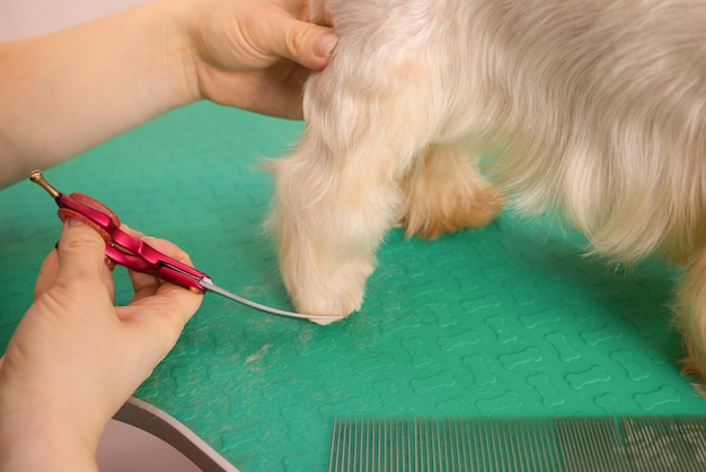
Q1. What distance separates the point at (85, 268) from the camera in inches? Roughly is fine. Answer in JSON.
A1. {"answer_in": 19}

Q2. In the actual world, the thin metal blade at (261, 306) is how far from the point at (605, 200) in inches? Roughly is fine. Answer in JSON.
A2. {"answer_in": 7}

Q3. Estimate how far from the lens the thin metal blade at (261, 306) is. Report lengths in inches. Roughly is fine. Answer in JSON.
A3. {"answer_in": 22}

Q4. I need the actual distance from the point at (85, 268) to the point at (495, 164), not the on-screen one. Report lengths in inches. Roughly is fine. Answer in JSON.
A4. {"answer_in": 9}

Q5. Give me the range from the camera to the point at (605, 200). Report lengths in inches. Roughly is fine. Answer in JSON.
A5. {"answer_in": 22}

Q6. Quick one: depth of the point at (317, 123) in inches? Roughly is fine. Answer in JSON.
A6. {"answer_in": 22}

